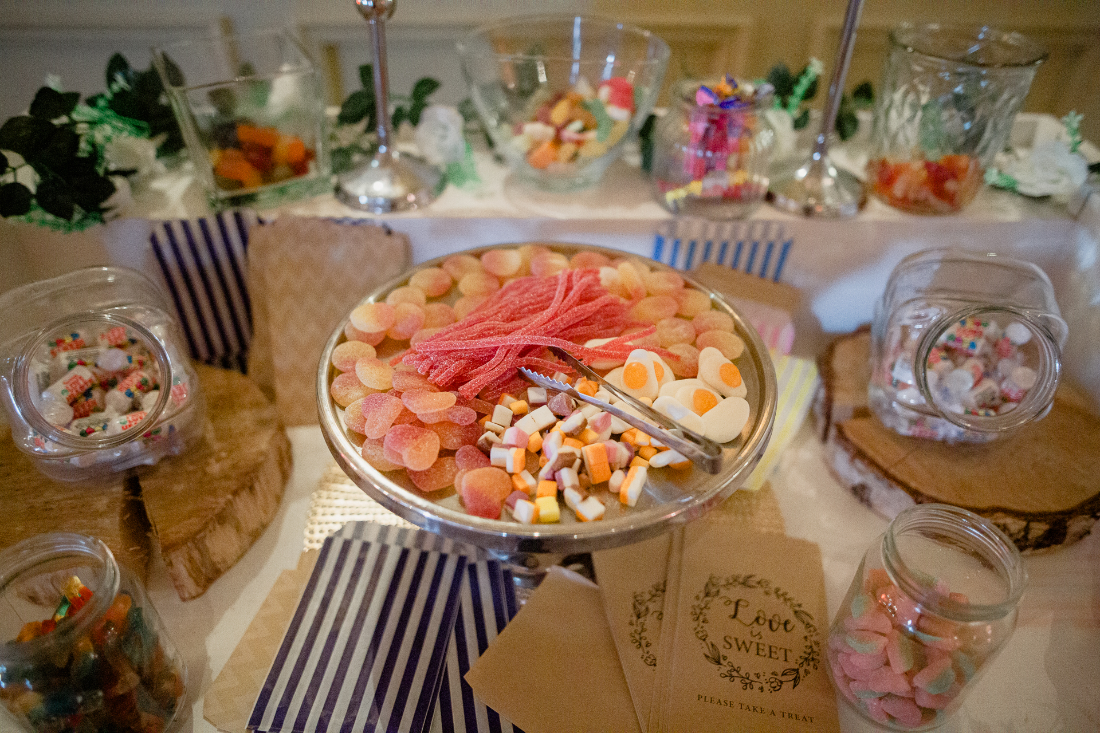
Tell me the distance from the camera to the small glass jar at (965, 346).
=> about 641 mm
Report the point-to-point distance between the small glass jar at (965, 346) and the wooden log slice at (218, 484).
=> about 580 mm
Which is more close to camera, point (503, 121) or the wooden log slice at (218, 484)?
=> the wooden log slice at (218, 484)
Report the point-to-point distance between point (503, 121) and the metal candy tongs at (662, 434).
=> about 400 mm
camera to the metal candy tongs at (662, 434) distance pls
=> about 478 mm
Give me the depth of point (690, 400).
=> about 517 mm
